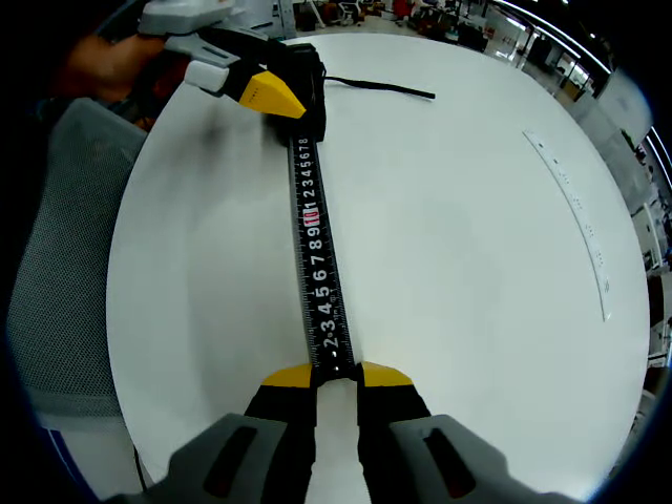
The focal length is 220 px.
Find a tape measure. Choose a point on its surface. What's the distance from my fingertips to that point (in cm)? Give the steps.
Where the fingertips would meet: pixel (344, 360), depth ≈ 12.5 cm
Tape measure: pixel (326, 320), depth ≈ 11.7 cm
Ahead = object depth − fingertip depth = 11.7 − 12.5 = -0.8 cm
Right of the fingertips ≈ -1.1 cm
Down from the fingertips ≈ -2.8 cm
Distance = √(ahead² + right² + down²) = √((-0.8)² + (-1.1)² + (-2.8)²) = 3.1 cm
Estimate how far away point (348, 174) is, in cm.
16.8
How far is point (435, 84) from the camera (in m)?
0.228
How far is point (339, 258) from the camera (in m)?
0.147
